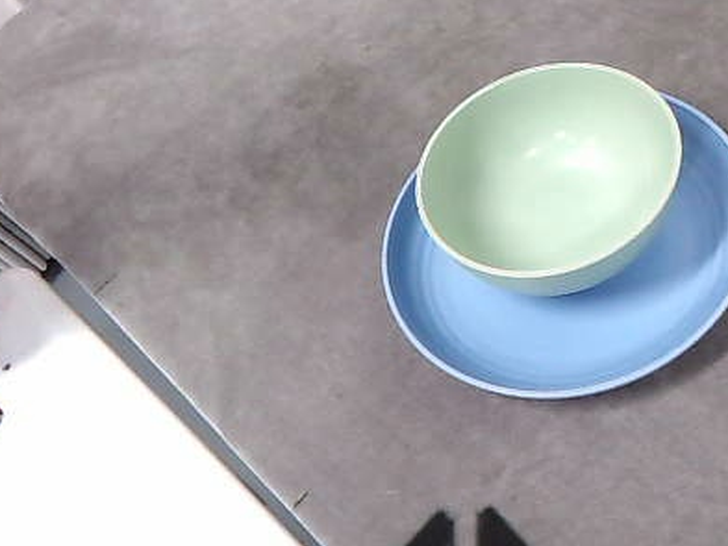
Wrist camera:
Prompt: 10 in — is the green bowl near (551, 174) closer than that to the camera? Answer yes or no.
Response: No

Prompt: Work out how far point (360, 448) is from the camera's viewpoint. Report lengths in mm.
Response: 438

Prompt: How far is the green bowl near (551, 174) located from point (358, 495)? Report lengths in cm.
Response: 20.7

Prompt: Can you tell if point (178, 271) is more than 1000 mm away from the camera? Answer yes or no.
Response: No

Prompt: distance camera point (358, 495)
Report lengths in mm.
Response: 425

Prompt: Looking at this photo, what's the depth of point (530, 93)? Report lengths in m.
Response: 0.461

